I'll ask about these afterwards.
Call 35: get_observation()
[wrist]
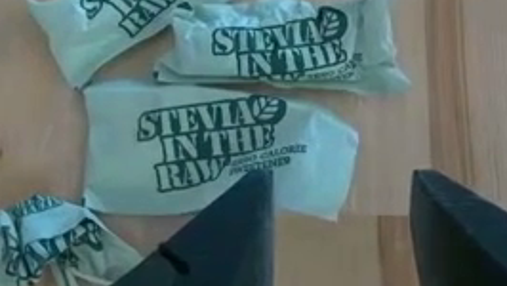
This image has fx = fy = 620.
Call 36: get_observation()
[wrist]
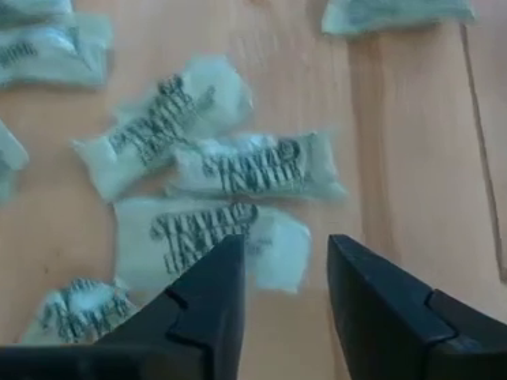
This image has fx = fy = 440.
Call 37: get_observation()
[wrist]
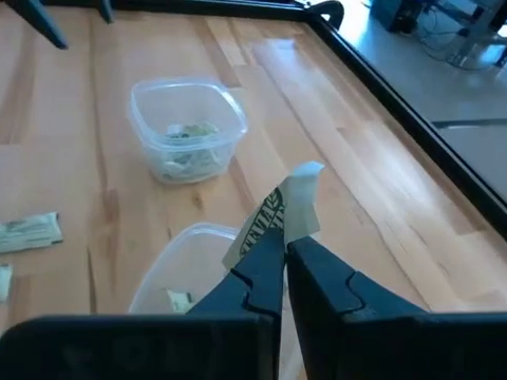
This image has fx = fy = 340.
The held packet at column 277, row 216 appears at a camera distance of 107 mm.
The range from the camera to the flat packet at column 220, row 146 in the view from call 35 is 138 mm.
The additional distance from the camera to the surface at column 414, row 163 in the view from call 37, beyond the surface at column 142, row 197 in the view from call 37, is 103 mm.
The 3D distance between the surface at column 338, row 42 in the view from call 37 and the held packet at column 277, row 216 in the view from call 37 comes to 500 mm.
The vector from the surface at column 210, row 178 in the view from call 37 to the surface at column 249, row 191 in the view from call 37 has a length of 36 mm.
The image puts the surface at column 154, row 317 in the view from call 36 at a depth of 66 mm.
